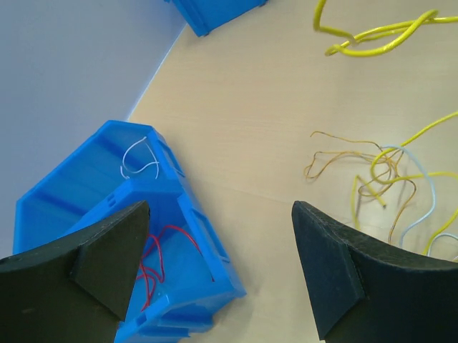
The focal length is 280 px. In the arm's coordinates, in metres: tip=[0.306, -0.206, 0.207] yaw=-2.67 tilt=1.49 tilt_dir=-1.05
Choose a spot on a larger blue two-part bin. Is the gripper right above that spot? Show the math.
Larger blue two-part bin: at (86, 189)
Going straight down, the gripper lands at: (315, 280)
Gap right in the image: about -0.332 m
Gap up in the image: about 0.170 m
Image right, in the arm's axes = (cos(yaw), sin(yaw)) = (cos(-2.67), sin(-2.67)) = (-0.891, -0.454)
Image up, in the arm's axes = (-sin(yaw), cos(yaw)) = (0.454, -0.891)
Move = gap right * image right + gap up * image up = -0.332 * (-0.891, -0.454) + 0.170 * (0.454, -0.891) = (0.373, -0.001) m
New position = tip + move = (0.306, -0.206) + (0.373, -0.001) = (0.679, -0.207) m
Distance to move = sqrt(0.373^2 + (-0.001)^2) = 0.373 m
Lined up (within 0.02 m)? 0.373 >= 0.02, so no
